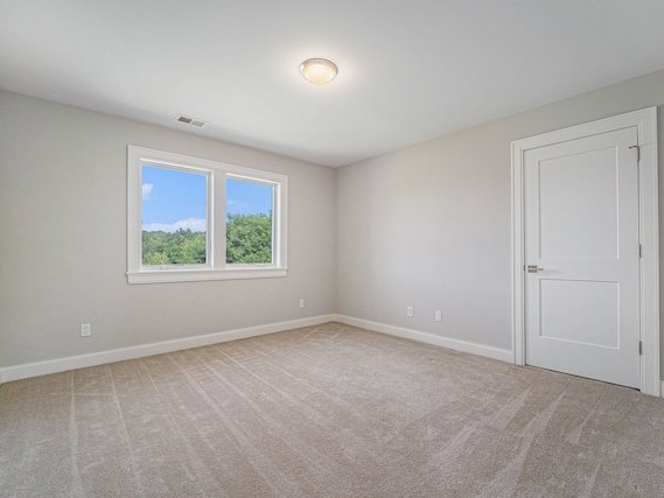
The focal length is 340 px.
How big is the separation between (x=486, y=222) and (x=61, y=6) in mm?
3719

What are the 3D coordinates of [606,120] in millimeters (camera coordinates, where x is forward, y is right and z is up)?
(2694, 2297, 1074)

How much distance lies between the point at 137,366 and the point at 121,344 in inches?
15.0

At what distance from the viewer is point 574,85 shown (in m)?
2.72

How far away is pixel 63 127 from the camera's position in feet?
10.7

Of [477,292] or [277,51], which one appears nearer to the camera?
[277,51]

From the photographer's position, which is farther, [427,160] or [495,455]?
[427,160]

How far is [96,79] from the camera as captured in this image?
9.19 ft

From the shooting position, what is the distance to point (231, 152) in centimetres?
435

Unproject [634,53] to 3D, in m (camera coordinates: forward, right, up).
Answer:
(2.26, 2.13, 1.38)

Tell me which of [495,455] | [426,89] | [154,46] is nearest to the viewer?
[495,455]

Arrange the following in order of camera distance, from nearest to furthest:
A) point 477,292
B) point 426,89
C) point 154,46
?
1. point 154,46
2. point 426,89
3. point 477,292

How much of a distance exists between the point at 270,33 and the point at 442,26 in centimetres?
109

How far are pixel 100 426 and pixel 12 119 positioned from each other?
274 cm

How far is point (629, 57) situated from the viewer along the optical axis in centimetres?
232

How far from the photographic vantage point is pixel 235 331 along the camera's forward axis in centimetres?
430

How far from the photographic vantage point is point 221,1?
1.92m

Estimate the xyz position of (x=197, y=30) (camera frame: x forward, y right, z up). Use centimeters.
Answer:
(218, -85, 139)

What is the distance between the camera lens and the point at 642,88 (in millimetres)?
2536

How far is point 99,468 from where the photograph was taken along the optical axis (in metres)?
1.76

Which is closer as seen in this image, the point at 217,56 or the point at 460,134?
the point at 217,56

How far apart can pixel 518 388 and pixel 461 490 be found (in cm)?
143

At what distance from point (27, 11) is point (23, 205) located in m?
1.72
